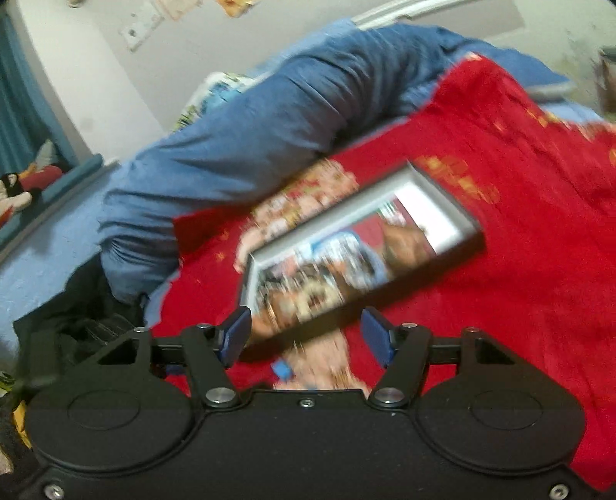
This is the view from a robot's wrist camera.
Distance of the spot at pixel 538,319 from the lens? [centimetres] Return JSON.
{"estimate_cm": 18.0}

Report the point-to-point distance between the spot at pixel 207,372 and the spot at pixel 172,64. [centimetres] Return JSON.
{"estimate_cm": 154.8}

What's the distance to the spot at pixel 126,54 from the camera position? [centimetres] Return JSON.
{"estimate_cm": 109.6}

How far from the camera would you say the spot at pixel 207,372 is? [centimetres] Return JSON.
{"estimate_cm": 6.5}

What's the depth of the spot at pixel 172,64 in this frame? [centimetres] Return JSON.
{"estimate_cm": 112.4}

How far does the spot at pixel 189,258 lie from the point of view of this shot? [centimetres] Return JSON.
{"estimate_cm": 74.1}

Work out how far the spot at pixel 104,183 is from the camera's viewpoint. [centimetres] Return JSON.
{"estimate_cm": 99.5}

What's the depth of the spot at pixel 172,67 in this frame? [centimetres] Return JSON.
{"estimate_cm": 113.4}

